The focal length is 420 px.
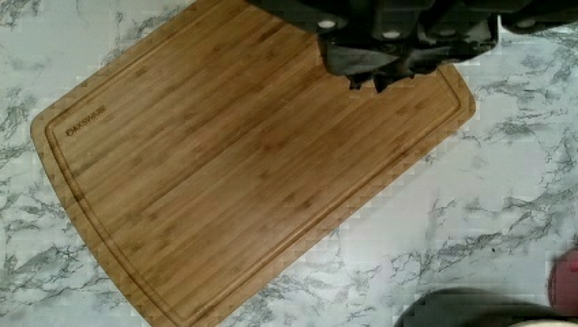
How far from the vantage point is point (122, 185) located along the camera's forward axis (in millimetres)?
442

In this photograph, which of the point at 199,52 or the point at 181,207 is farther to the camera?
the point at 199,52

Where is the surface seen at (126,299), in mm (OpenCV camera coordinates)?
(-170, 141, 425)

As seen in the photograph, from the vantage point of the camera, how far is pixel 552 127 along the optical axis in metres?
0.461

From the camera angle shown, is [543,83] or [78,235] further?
[543,83]

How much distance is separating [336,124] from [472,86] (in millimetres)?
162

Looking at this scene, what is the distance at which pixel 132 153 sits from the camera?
0.448 meters

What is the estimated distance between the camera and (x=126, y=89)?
1.519 feet

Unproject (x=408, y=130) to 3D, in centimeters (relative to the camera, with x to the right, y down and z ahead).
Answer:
(11.9, -3.1, 44.4)

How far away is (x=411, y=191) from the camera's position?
44.9 cm

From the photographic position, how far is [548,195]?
0.449 meters

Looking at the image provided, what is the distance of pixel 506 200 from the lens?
1.469 ft

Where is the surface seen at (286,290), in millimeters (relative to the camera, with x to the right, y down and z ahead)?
(-9, 135, 432)

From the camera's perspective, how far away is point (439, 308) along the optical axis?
396mm

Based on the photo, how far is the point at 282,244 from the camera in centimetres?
42.7

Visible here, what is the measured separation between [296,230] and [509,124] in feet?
0.852

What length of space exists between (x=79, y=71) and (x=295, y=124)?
0.826 feet

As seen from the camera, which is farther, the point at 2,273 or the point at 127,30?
the point at 127,30

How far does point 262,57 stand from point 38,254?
311 mm

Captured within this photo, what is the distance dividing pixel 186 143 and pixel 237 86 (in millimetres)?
83

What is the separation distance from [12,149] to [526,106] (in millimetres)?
563
